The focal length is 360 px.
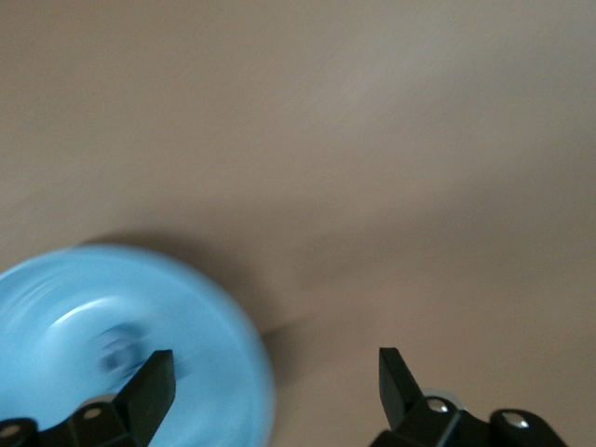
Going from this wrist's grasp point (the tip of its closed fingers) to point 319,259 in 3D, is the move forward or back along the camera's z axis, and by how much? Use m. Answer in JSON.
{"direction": "forward", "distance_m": 0.074}

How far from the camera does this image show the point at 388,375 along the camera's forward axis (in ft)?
0.424

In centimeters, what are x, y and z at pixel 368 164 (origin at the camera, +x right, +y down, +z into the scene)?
(4.3, -3.8, 22.8)

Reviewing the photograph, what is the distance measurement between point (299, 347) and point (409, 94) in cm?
18.1

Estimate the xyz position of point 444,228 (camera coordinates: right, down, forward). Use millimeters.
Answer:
(95, 2, 237)

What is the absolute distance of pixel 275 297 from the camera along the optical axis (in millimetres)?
241

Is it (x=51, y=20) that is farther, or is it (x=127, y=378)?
(x=127, y=378)

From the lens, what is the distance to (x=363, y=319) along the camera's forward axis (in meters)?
0.246

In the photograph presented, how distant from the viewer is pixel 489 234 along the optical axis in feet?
0.784

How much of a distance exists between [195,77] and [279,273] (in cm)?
13.2

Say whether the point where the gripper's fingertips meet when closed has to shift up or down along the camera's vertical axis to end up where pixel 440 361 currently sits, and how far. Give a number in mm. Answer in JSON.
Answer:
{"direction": "down", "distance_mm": 37}

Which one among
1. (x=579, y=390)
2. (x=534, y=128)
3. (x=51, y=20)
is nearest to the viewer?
(x=51, y=20)

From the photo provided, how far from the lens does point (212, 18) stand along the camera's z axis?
0.691ft

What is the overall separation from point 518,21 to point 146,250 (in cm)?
27.2

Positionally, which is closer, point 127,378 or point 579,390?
point 127,378

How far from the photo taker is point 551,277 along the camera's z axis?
0.806ft

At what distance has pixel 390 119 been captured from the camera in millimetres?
224

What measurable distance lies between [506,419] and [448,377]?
17.7 cm

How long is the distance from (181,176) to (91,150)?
2.22 inches

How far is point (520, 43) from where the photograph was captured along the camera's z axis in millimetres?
219

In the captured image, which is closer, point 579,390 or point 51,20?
point 51,20

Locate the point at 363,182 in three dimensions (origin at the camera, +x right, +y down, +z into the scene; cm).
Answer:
(4.1, -2.7, 23.0)

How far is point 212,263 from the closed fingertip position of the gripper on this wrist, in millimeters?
92

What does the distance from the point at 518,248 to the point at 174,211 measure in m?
0.229

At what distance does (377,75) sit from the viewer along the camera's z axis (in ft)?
0.720

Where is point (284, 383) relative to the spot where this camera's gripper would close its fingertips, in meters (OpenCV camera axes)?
(0.000, 0.051, 0.088)

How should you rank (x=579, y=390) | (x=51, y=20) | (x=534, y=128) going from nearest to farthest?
(x=51, y=20)
(x=534, y=128)
(x=579, y=390)
